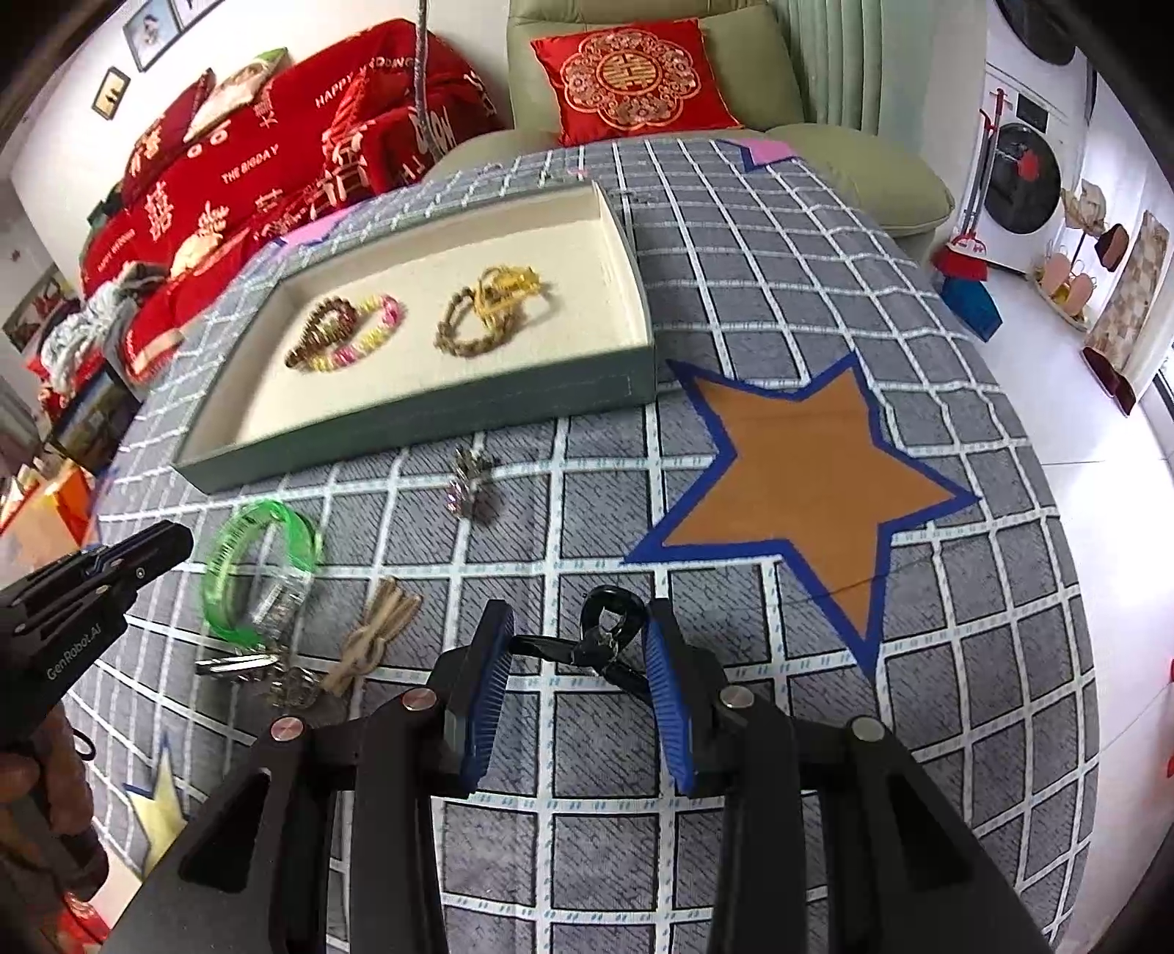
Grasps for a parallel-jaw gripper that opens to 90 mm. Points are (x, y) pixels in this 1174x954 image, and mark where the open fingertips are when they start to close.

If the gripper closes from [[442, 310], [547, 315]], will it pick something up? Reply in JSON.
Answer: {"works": true}

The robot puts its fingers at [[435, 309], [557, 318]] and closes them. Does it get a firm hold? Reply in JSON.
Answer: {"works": true}

